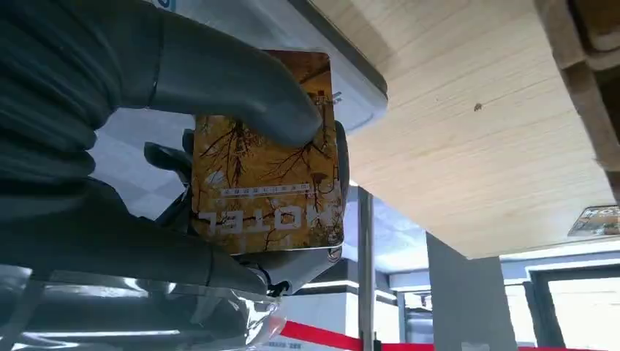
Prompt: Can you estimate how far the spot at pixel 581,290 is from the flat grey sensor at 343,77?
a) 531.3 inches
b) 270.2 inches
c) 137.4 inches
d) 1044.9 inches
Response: c)

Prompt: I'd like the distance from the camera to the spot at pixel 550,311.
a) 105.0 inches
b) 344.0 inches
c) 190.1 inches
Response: a)

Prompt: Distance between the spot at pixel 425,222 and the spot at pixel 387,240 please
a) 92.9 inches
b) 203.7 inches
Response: a)

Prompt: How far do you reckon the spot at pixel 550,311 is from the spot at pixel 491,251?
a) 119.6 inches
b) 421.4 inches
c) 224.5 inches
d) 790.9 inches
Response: a)

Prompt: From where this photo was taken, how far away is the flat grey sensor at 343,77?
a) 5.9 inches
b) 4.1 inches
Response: a)

